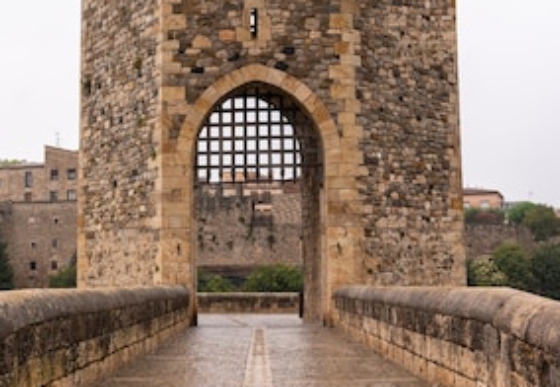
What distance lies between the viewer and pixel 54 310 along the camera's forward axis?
511 centimetres

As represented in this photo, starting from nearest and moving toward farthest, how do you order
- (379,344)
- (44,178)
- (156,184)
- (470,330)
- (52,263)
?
1. (470,330)
2. (379,344)
3. (156,184)
4. (52,263)
5. (44,178)

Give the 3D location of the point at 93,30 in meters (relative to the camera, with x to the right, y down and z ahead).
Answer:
(-3.17, -2.77, 14.21)

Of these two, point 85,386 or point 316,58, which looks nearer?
point 85,386

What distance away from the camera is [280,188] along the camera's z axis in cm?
4734

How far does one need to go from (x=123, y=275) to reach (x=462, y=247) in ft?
17.7

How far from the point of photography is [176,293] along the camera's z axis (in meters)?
10.9

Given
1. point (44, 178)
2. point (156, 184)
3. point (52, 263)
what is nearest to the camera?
point (156, 184)

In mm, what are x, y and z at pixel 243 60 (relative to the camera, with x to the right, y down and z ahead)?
(-544, -1973, 12556)

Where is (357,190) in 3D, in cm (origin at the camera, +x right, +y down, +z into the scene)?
(112, -5, 1261)

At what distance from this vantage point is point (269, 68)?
1255 centimetres

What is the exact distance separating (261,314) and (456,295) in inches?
459

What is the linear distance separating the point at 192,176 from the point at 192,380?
634cm

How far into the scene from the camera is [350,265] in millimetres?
12550

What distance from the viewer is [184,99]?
12.5 m

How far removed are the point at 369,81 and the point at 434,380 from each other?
7212mm

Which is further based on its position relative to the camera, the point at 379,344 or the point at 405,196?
the point at 405,196

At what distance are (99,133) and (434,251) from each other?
5.71 metres

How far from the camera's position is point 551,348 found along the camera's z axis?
3.75 m

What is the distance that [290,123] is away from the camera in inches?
540

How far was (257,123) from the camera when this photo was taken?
13841mm

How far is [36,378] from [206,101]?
8098 millimetres

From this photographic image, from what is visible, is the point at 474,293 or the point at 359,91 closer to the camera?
the point at 474,293
